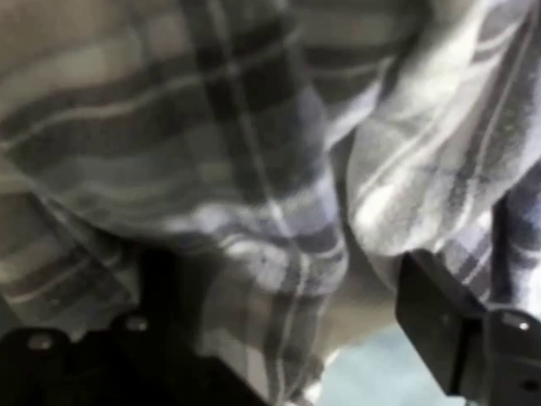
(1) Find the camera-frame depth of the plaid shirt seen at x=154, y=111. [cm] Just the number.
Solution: 10.1
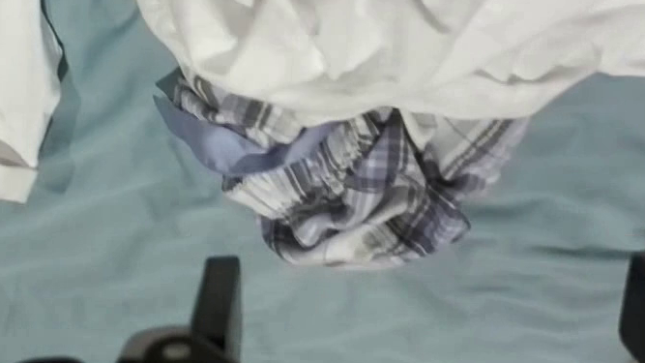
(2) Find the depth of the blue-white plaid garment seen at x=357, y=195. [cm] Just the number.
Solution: 44.6
